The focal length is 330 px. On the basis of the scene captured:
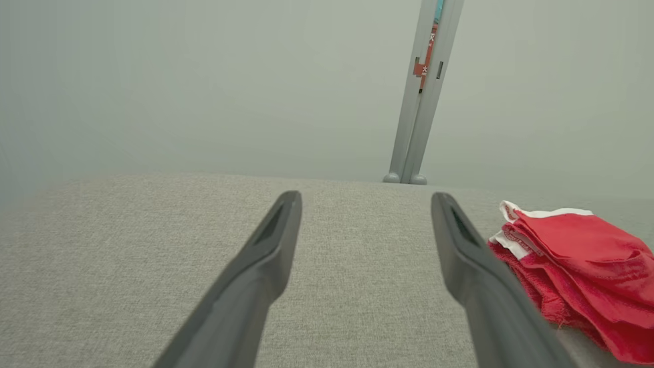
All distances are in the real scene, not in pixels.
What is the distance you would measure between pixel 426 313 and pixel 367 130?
515 millimetres

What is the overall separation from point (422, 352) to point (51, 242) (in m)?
0.325

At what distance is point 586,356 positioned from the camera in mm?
219

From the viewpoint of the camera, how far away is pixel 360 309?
0.808 feet

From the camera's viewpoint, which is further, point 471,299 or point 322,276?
point 322,276

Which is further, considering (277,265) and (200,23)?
(200,23)

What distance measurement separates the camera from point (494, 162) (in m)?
0.755

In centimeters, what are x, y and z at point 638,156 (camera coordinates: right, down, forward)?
(80.2, -7.0, 75.4)

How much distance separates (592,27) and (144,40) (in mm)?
881

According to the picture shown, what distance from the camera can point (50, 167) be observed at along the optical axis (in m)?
0.736

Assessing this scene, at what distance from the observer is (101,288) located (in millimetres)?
254

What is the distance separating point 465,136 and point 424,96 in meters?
0.139

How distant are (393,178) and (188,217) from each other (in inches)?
20.62

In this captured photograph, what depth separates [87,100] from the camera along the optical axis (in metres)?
0.672

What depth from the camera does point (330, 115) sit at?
27.34 inches

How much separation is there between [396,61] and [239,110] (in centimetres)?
33.6

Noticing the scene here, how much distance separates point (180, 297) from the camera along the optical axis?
0.249 m

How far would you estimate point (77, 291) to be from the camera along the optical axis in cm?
25.1

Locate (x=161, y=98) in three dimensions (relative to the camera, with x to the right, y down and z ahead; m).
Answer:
(-0.326, -0.171, 0.672)

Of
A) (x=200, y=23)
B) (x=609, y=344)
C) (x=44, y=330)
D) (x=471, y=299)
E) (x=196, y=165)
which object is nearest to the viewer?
(x=471, y=299)

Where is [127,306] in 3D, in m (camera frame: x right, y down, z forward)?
(-0.141, 0.087, 0.241)

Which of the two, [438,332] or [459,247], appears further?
[438,332]

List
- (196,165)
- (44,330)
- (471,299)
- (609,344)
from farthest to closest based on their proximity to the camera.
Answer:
(196,165), (44,330), (609,344), (471,299)
